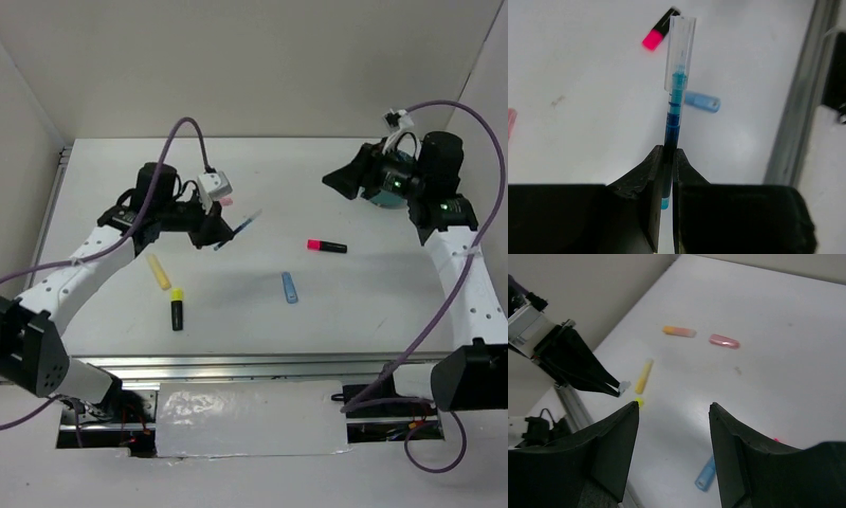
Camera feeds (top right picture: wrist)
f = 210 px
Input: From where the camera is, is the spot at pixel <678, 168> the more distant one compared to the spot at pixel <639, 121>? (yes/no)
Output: no
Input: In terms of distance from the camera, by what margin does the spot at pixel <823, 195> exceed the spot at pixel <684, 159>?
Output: Roughly 26.3 centimetres.
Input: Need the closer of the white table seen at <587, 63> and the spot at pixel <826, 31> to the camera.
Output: The white table seen at <587, 63> is nearer the lens.
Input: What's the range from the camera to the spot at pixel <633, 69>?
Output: 38.0 centimetres.
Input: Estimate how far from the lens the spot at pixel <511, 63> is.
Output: 34.9 centimetres.
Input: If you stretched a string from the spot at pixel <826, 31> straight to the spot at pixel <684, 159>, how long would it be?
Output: About 56.4 centimetres apart.
